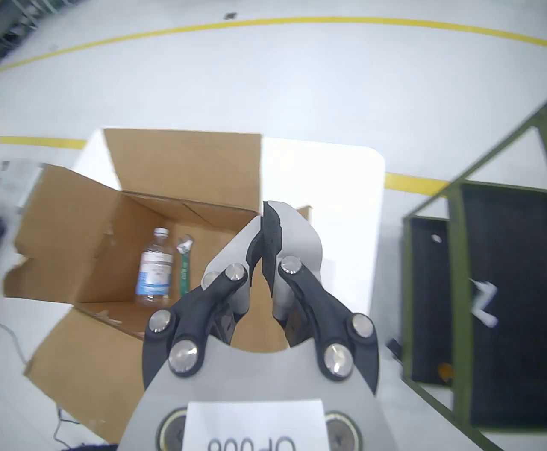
<question>The surface at (110, 92) and the surface at (314, 288): which one is nearer to the camera?</question>
<answer>The surface at (314, 288)</answer>
<question>Going by depth from the camera, is the surface at (483, 133) the nearer one relative to the surface at (234, 284)?</question>
<answer>No</answer>
<question>Next, the distance between the surface at (224, 334) and the surface at (314, 288). Measure in cm.</question>
<answer>Approx. 4.0 centimetres</answer>
<question>What's the z-distance of the surface at (409, 372) from the camera, in cm?</question>
<answer>Approx. 68.5 centimetres</answer>
<question>What's the camera depth reading for the surface at (209, 117), in cm?</question>
<answer>Approx. 149.2 centimetres</answer>
<question>How far into the scene is the surface at (224, 334), counting from the camera, in cm?</question>
<answer>Approx. 8.0 centimetres</answer>
<question>What is the distance between the surface at (483, 133) and the surface at (209, 117), measured point to point, in cm?</question>
<answer>Approx. 175.9 centimetres</answer>
